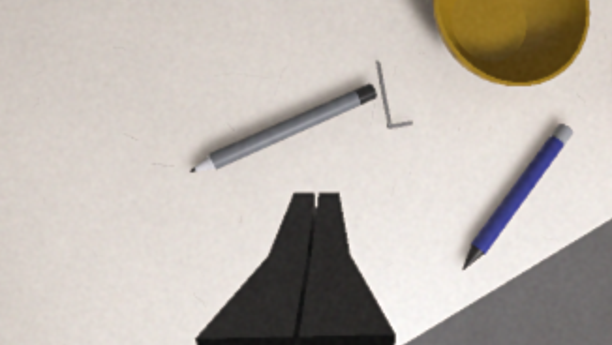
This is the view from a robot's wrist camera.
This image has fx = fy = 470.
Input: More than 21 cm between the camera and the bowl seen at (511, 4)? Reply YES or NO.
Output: YES.
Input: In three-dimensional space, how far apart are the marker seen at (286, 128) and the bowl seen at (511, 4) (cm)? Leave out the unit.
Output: 20.9
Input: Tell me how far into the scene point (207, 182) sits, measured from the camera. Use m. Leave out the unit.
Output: 0.345
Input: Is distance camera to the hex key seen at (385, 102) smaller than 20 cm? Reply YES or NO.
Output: NO.
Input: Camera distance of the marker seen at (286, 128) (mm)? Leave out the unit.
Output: 336
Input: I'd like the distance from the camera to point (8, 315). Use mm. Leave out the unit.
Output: 336
